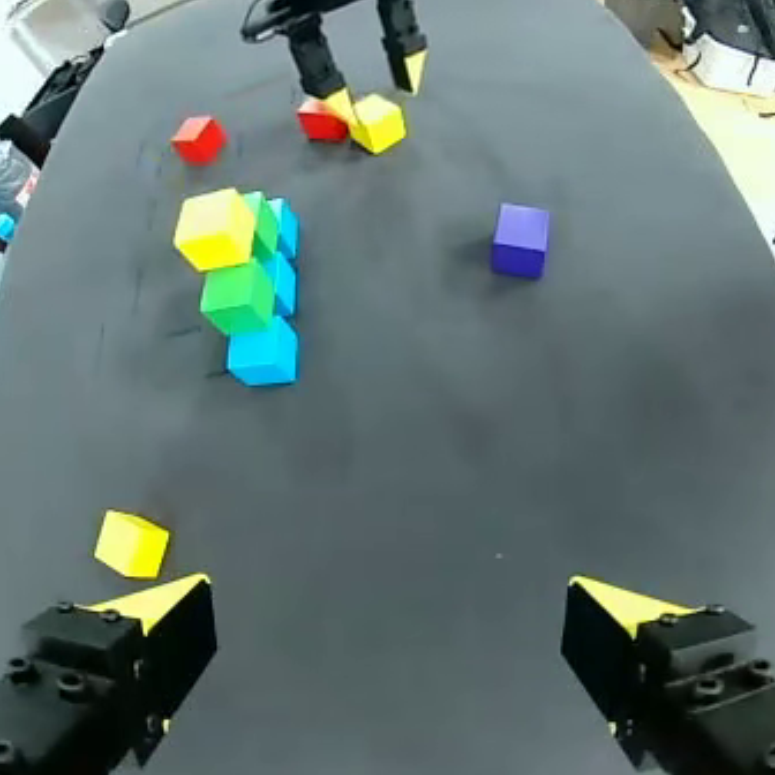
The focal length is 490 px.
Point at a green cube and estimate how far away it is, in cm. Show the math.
Location: (238, 291)
Edge pixels: (228, 268), (247, 333)
Span in pixels = √((247 - 228)² + (333 - 268)²) = 68 px
Actual span ≈ 3.6 cm
Depth = focal length · actual span / span in pixels = 490 · 3.6 / 68 = 25.9 cm
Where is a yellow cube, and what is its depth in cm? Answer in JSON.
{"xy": [213, 234], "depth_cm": 21.5}
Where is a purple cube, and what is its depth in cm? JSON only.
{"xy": [520, 241], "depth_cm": 25.0}
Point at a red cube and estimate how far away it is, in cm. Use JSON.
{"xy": [197, 141], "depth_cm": 33.6}
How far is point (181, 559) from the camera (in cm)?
26.3
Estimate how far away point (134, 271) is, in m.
0.338
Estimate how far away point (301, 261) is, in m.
0.308
